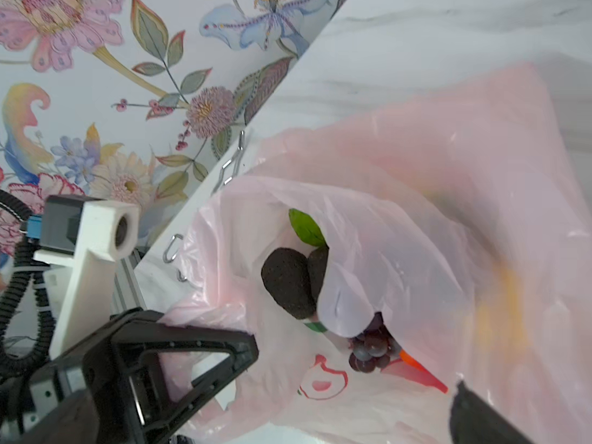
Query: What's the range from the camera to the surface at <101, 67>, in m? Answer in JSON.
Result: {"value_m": 0.463}
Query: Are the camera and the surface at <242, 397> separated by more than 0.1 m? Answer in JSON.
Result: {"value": true}
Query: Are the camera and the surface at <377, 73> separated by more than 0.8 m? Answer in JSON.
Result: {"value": false}
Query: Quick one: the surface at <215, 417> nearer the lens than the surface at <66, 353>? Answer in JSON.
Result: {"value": false}
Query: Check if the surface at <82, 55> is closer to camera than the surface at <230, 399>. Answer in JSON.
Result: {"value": false}
